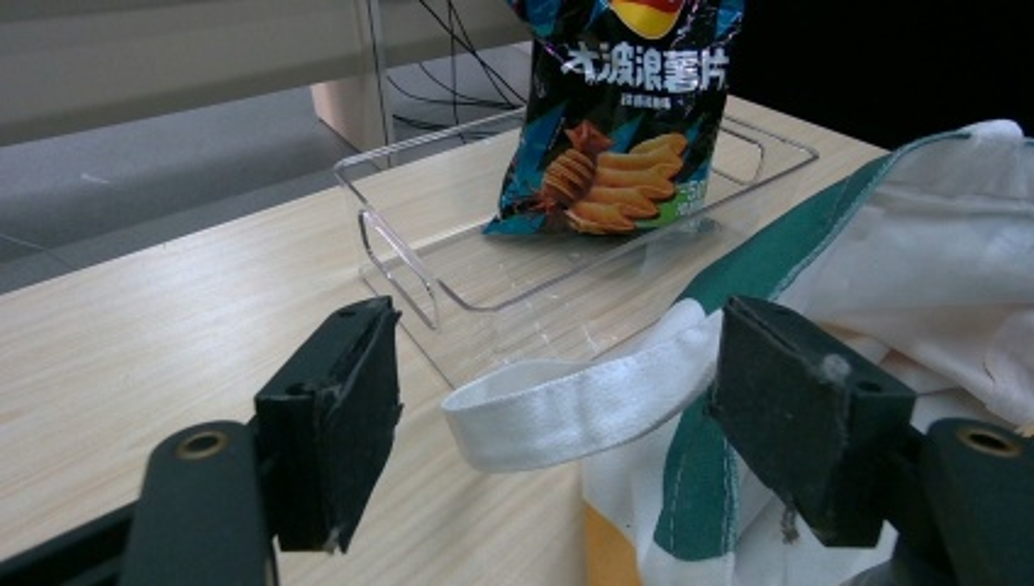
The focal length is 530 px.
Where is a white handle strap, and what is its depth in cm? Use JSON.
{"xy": [574, 408], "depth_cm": 15.3}
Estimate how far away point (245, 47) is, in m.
1.300
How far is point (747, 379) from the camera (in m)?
0.086
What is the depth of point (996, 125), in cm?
20.8
